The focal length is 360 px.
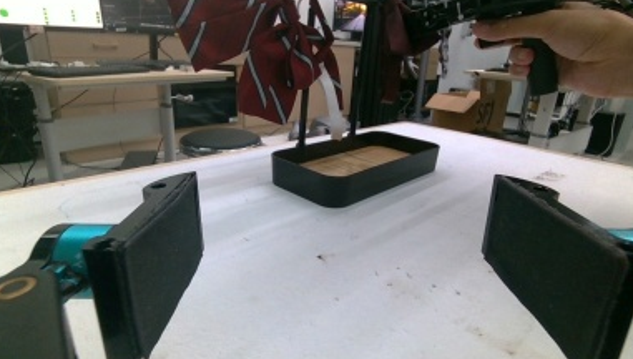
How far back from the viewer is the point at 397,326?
19.0cm

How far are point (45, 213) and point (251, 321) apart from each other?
21.5 cm

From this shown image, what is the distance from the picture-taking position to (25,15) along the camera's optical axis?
1288 mm

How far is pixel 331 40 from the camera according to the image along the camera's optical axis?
0.320m

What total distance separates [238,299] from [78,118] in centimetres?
176.5

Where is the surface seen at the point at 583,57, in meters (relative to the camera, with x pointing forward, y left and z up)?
(0.311, -0.229, 0.105)

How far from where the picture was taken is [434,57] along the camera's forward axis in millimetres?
3539

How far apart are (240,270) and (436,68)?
3753mm

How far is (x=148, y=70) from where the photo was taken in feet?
5.009

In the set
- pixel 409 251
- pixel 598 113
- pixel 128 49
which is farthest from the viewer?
pixel 598 113

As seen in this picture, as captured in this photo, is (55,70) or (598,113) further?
(598,113)

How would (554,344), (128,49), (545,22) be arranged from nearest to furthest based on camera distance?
(554,344) < (545,22) < (128,49)

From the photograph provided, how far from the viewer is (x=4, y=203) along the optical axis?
0.972 feet

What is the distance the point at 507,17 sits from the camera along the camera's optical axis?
0.316 m

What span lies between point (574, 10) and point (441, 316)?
0.278 meters

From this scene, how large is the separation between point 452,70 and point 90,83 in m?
3.365

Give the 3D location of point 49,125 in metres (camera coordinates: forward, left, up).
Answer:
(1.465, 1.117, 0.226)

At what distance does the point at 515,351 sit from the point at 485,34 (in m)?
0.268

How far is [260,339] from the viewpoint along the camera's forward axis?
17.6 centimetres

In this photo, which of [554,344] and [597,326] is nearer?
[597,326]

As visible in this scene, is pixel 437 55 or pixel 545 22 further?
pixel 437 55

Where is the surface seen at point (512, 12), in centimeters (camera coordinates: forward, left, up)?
(30.9, -16.8, 14.3)

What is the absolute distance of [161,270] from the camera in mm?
77
